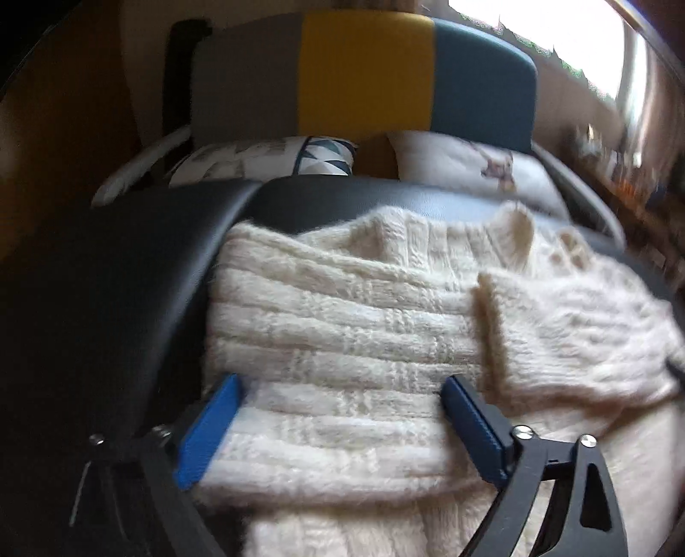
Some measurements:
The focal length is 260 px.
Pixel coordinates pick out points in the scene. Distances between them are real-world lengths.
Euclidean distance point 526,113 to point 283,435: 39in
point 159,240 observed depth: 8in
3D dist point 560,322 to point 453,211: 6in
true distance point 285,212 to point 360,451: 8in
